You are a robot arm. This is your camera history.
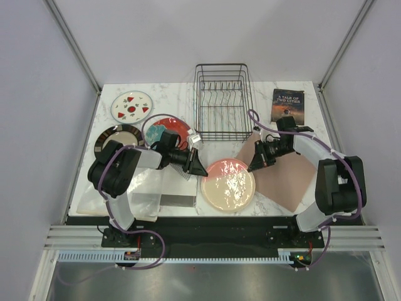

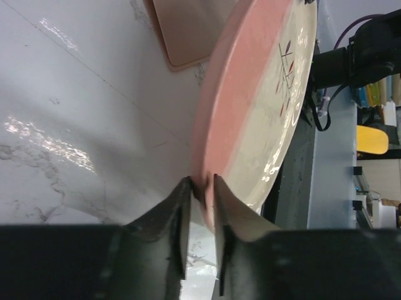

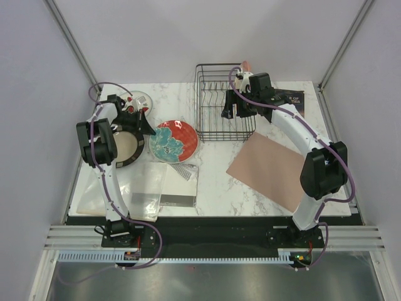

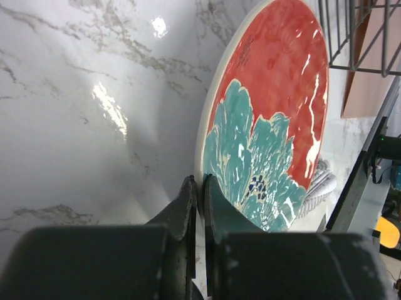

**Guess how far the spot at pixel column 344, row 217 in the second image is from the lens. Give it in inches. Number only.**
24.8

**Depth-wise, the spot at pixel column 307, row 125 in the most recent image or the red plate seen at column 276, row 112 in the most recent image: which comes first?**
red plate seen at column 276, row 112 in the most recent image

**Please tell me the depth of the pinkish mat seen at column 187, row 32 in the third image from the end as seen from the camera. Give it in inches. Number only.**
7.9

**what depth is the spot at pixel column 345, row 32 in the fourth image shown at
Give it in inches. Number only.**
14.1

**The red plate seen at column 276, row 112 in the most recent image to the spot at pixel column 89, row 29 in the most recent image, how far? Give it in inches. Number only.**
6.4

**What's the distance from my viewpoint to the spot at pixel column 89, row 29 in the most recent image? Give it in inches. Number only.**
4.5

